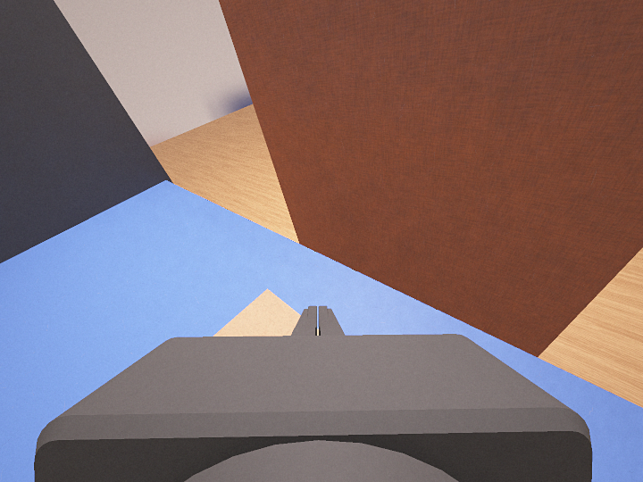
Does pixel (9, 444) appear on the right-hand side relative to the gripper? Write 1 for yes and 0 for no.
0
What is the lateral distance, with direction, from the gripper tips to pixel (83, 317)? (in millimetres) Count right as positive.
-321
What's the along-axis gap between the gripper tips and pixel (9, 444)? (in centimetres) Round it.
9
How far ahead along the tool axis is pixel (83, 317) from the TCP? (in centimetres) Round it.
20
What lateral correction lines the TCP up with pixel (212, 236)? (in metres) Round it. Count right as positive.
-0.18
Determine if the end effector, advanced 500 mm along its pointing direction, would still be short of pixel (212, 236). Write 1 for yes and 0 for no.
0
